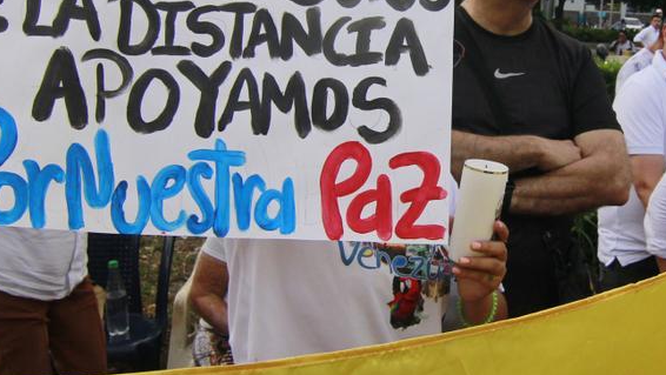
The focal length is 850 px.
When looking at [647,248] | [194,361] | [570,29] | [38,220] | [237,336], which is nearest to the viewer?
[38,220]

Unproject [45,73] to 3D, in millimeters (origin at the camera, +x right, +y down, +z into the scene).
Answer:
(-497, -198, 1479)

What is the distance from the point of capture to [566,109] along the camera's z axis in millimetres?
2474

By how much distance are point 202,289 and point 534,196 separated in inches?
37.3

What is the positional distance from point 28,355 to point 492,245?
2050 millimetres

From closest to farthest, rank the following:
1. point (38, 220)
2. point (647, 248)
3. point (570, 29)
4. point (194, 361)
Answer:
point (38, 220) → point (194, 361) → point (647, 248) → point (570, 29)

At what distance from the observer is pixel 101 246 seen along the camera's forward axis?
4.01 meters

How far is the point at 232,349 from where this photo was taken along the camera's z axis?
1.88 metres

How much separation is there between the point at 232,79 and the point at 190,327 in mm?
1019

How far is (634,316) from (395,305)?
495mm

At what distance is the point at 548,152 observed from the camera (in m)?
2.34

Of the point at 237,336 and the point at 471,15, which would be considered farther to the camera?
the point at 471,15

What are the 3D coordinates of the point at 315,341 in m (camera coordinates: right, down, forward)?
(-0.03, 0.32, 1.76)

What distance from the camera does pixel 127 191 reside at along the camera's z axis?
1.48 meters

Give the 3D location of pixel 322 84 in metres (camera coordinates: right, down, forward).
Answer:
(-0.02, -0.19, 1.55)

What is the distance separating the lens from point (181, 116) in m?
1.52

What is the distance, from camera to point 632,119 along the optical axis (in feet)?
11.5

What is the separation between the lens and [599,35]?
43129 millimetres

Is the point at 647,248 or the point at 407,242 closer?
the point at 407,242

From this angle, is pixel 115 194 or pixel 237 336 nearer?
pixel 115 194

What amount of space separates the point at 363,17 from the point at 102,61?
0.48 metres

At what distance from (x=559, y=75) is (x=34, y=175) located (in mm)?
1603

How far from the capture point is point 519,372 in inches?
54.2
